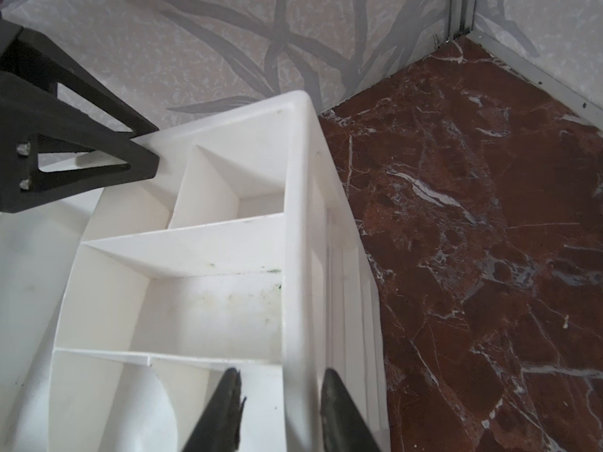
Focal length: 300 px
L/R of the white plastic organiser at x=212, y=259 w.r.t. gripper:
left
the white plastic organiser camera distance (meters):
0.164
